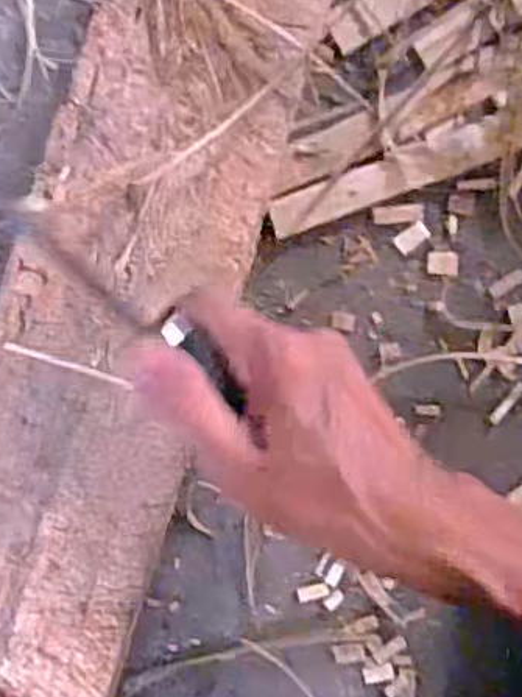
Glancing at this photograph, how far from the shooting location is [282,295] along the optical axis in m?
0.508

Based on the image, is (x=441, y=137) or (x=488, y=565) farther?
(x=441, y=137)

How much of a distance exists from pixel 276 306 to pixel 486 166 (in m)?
0.141

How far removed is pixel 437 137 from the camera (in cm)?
49.6

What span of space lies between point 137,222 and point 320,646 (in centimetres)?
26.4

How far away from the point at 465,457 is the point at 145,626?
0.688 ft

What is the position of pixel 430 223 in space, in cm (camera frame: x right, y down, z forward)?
(9.6, -7.0, 50.2)

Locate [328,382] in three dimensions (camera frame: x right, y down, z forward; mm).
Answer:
(25, 13, 333)

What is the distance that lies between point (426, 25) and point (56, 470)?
31.6 centimetres

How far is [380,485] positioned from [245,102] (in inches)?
8.84

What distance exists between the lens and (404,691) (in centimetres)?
51.2

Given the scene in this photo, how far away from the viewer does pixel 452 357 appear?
0.503 metres

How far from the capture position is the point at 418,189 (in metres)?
0.498

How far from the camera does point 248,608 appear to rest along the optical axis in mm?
522

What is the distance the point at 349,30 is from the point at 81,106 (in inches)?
6.10

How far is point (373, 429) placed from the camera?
336 millimetres

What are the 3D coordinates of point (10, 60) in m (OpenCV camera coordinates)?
(-0.144, -0.166, 0.510)

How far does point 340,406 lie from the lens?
1.090 feet

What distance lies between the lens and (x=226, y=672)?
20.63 inches

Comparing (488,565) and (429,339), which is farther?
(429,339)
